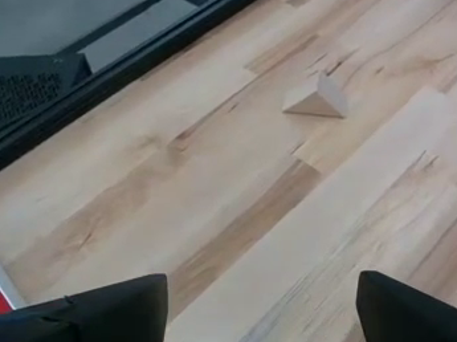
**Question:** What distance lies between the block located at 315,98 and the tips of the gripper? (Unit: centimetres)
**Answer:** Approx. 31.0 cm.

